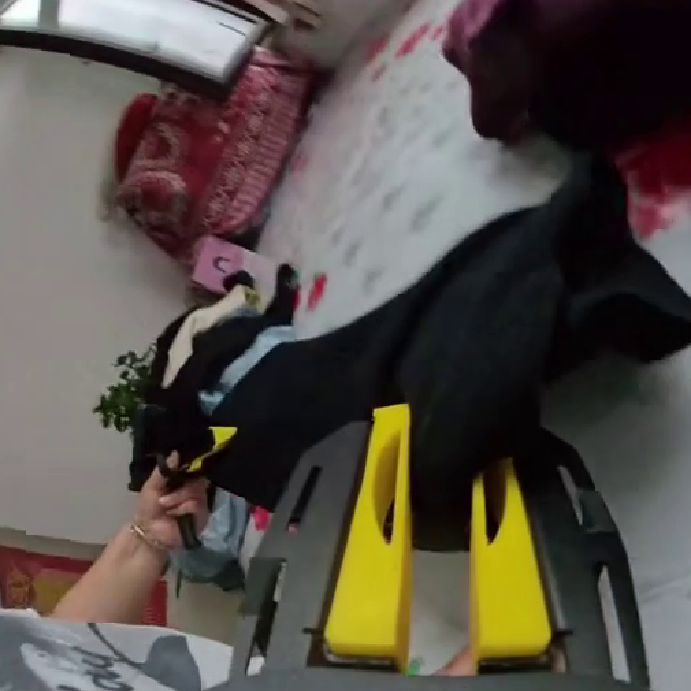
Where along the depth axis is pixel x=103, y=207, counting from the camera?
2.068 m.
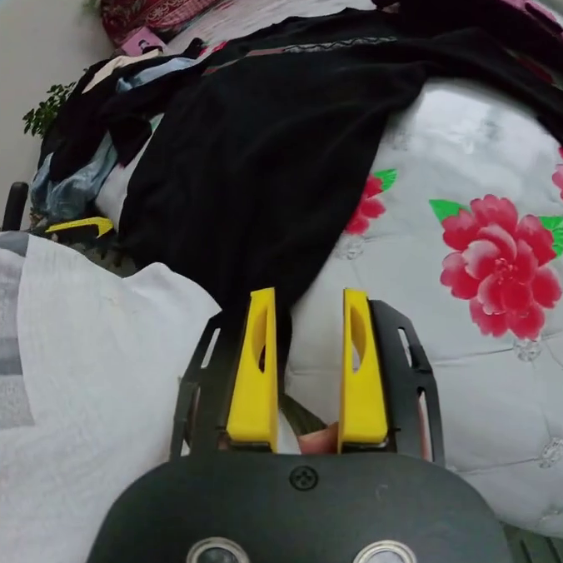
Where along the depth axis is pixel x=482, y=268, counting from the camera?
0.187 m.
